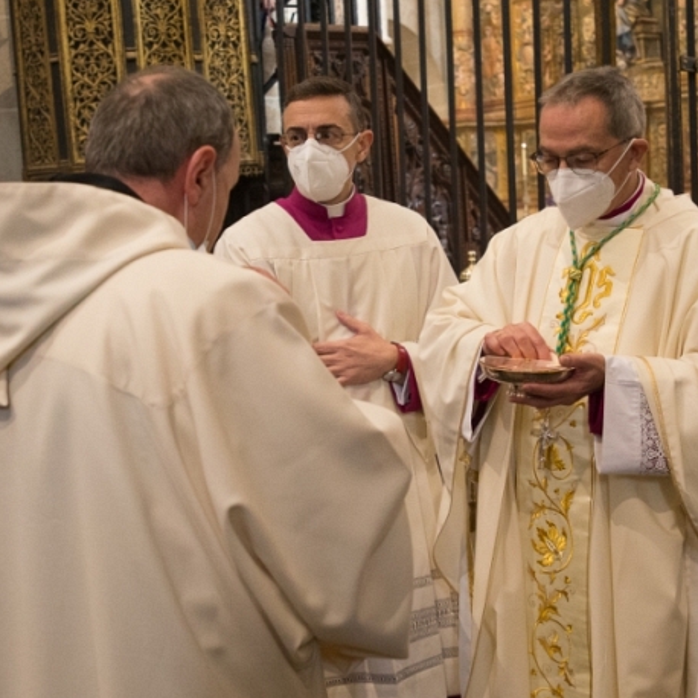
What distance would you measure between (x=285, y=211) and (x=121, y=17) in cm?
153

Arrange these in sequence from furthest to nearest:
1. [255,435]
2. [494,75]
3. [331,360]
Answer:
1. [494,75]
2. [331,360]
3. [255,435]

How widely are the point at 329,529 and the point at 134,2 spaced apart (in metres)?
3.32

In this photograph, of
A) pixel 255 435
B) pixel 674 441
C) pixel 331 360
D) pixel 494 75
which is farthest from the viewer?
pixel 494 75

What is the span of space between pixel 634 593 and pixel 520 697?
0.44 meters

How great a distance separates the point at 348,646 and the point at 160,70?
0.98 m

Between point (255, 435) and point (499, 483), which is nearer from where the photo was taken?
point (255, 435)

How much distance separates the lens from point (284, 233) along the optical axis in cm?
343

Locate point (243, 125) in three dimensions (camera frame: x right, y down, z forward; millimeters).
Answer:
(-441, -929, 4818)

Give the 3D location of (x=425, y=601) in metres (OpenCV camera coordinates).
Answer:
(0.22, 0.71, 3.27)

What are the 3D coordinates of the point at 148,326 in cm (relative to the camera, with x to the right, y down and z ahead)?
(-29, -3, 169)

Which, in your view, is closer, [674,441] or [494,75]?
[674,441]

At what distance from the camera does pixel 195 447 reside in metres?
1.71

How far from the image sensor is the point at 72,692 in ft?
5.78

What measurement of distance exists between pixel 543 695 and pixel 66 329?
6.09ft

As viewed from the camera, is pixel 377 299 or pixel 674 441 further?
pixel 377 299

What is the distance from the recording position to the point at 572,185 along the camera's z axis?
2877 mm

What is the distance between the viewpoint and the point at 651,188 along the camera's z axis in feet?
10.1

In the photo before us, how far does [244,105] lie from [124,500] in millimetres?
3363

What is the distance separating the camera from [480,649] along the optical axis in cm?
305

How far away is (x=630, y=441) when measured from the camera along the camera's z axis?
2.71 m

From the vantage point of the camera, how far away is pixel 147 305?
1.70 m

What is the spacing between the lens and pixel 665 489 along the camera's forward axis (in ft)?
9.29
